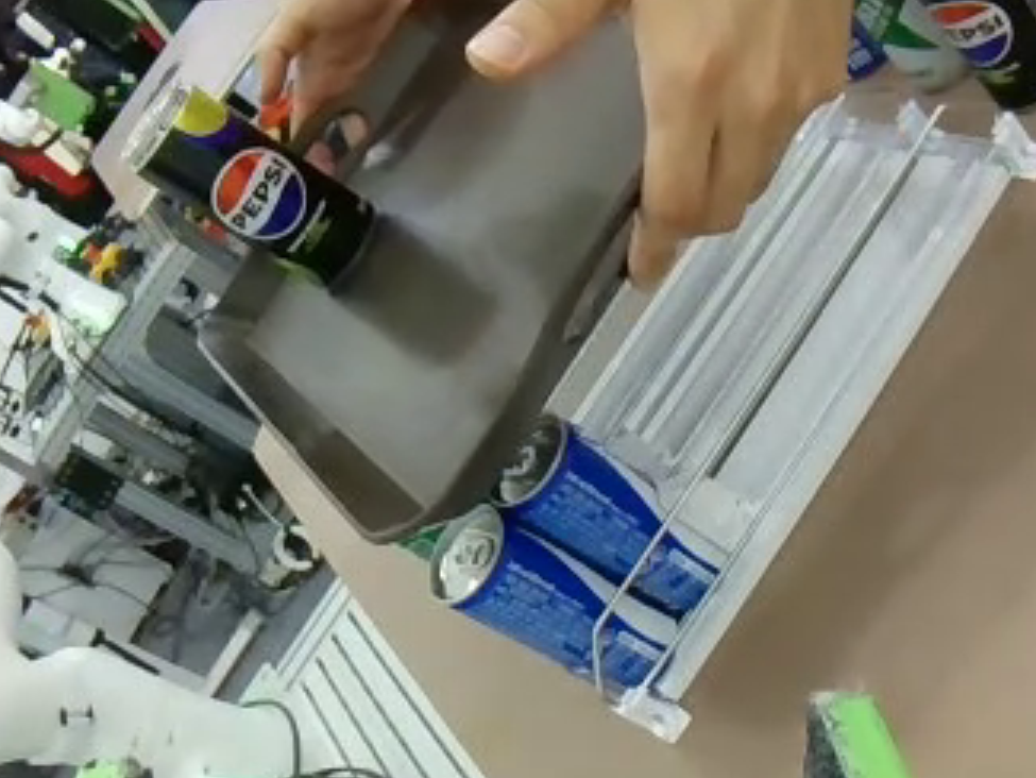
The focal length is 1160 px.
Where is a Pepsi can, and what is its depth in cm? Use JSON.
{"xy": [562, 489], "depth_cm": 53.5}
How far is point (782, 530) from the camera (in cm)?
59.8
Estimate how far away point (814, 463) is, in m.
0.60
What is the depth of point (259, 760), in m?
1.06
